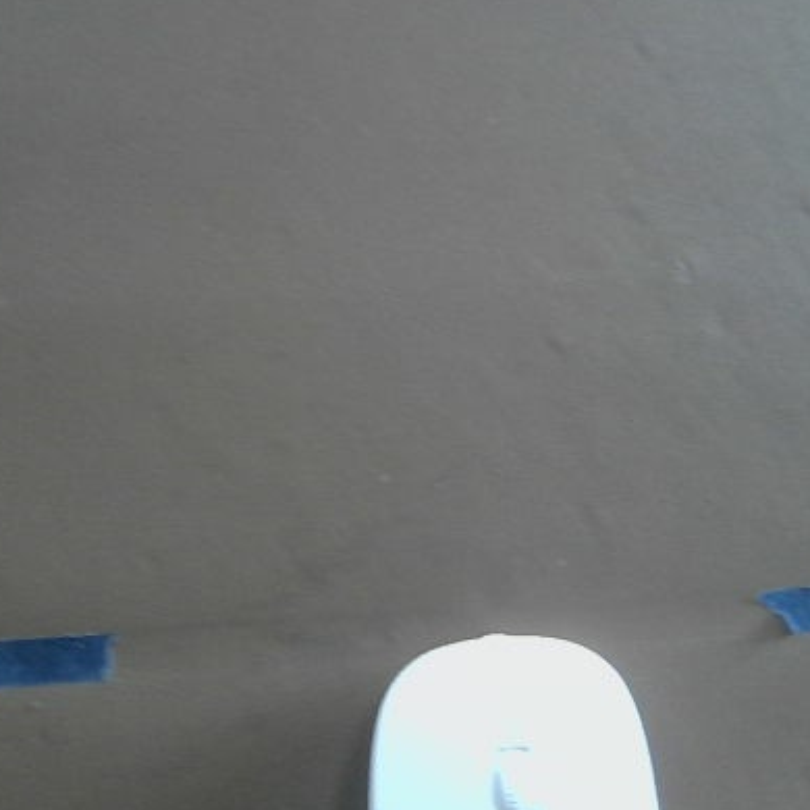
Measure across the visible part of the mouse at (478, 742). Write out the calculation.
Real size ≈ 5.6 cm
Opposite edges: (372, 742), (646, 742)
Size in the image = 646 − 372 = 274 px
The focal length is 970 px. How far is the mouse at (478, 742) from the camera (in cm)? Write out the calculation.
Distance = focal length × real size / size in the image = 970 × 5.6 / 274 = 19.8 cm
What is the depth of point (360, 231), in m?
0.22
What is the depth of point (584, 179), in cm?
22.0
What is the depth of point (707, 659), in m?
0.21
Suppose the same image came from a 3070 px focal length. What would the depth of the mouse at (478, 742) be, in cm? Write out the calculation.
Distance = focal length × real size / size in the image = 3070 × 5.6 / 274 = 62.7 cm
